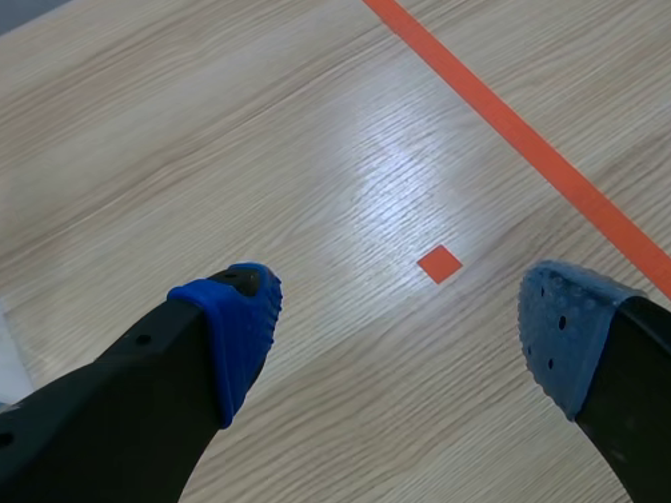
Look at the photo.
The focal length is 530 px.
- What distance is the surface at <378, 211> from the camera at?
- Around 33.1 centimetres.
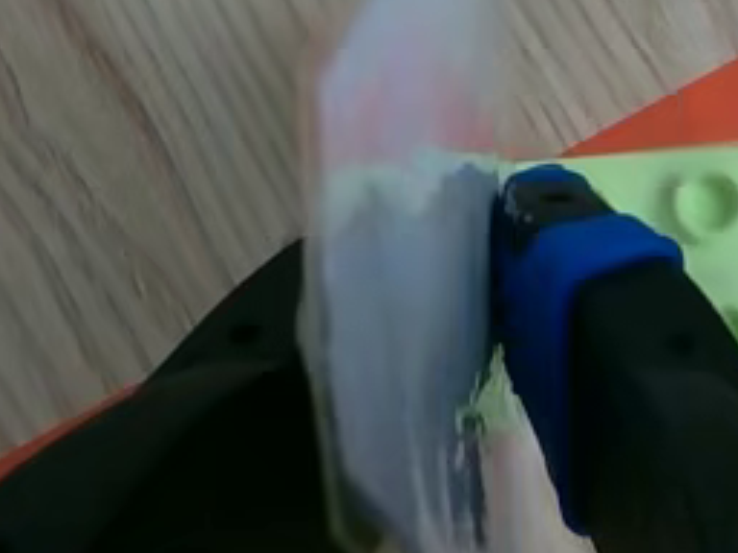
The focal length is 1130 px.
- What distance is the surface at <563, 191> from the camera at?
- Around 12.0 centimetres.
